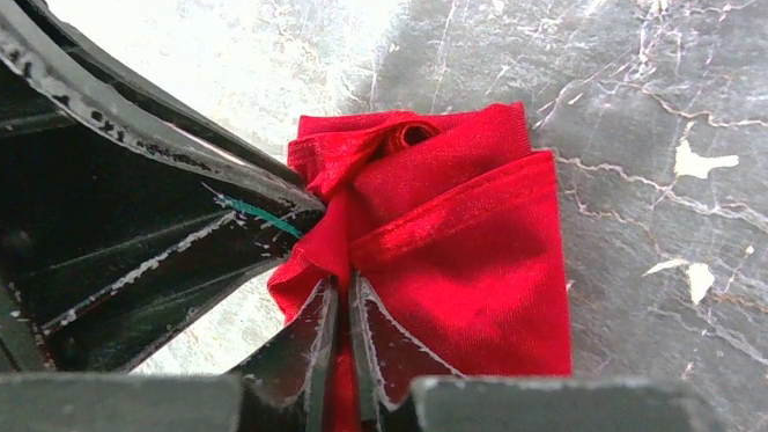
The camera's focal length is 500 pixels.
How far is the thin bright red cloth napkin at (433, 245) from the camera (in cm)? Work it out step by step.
True span ≈ 6.9 cm
Edges: (292, 253), (558, 238)
Span in the image = √((558 - 292)² + (253 - 238)²) = 266 px
Distance = focal length × true span / span in the image = 500 × 6.9 / 266 = 13.0 cm
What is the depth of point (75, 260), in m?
0.103
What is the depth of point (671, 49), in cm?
10.9
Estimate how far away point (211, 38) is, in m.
0.221
